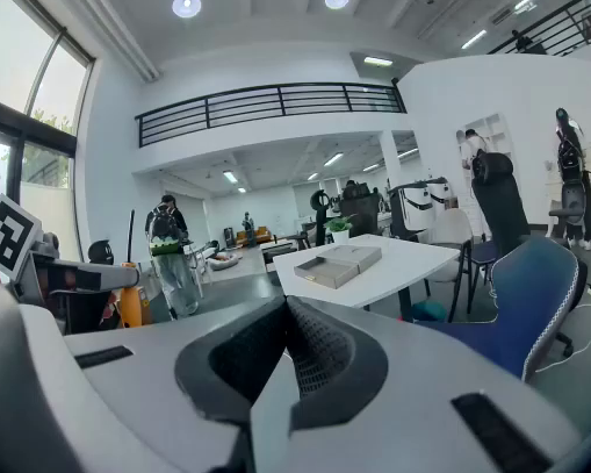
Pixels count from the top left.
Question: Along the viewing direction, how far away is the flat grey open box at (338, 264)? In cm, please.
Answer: 72.7 cm

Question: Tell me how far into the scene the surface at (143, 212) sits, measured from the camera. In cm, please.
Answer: 284.0 cm

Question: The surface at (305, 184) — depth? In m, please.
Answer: 6.853 m

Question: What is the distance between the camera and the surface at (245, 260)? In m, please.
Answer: 4.941 m

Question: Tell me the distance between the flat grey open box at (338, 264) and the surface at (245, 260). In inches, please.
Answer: 179.0 in

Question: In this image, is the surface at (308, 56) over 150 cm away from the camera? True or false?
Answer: true

